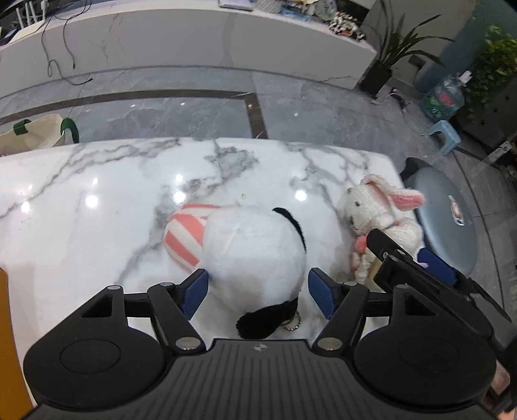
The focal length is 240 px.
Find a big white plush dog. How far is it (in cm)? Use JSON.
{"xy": [250, 251], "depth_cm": 15.0}
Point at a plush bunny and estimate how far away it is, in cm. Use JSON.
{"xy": [370, 202], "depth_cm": 22.3}
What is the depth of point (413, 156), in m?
1.133
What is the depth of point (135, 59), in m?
0.809
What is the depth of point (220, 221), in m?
0.160
